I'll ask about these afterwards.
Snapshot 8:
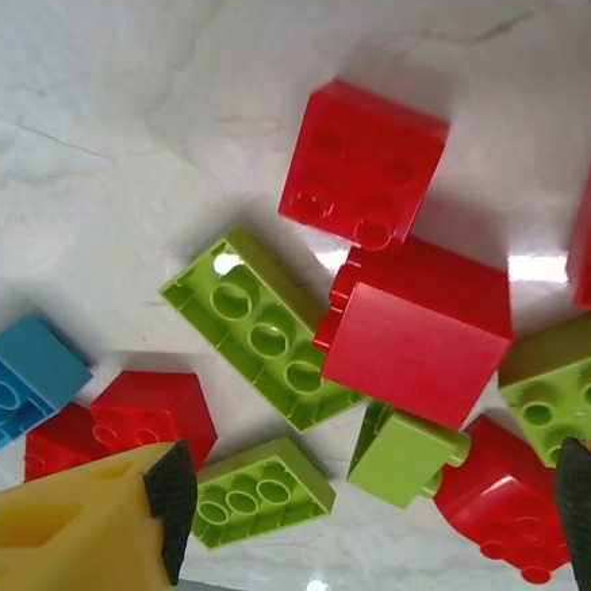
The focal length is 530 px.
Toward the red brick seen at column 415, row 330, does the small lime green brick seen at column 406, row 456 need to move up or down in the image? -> Up
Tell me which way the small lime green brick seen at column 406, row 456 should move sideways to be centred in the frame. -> Left
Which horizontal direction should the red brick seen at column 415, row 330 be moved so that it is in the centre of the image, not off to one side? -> Left
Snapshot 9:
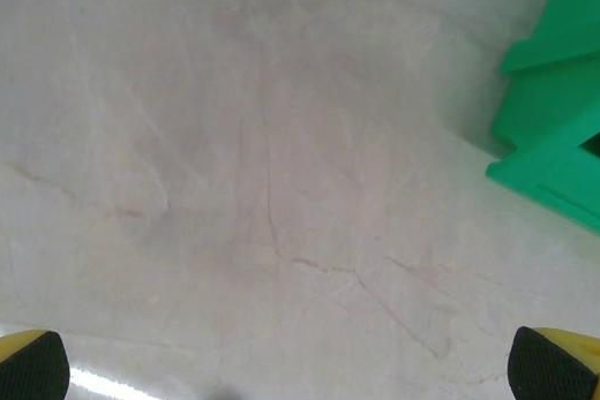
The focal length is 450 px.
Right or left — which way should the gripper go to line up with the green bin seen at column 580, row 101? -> Right
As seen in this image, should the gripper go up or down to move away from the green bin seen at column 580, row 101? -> Down
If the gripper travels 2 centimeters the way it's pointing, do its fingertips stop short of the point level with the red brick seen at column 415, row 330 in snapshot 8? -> Yep
